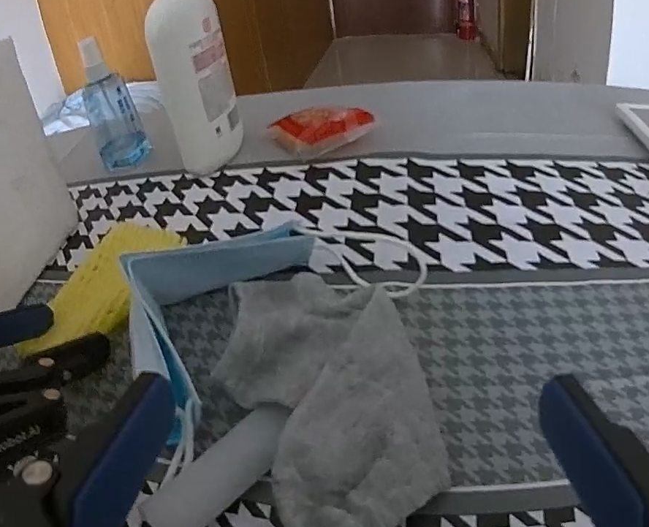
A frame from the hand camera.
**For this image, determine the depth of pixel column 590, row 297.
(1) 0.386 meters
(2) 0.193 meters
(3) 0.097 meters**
(2)

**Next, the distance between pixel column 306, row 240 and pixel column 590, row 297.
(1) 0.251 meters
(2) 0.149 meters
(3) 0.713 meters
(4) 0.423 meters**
(2)

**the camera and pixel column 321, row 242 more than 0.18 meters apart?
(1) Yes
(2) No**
(1)

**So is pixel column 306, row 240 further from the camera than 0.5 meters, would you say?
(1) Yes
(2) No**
(2)

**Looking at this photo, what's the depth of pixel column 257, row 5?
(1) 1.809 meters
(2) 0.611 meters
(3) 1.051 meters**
(1)

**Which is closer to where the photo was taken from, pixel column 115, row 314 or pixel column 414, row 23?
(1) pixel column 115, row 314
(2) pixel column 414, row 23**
(1)

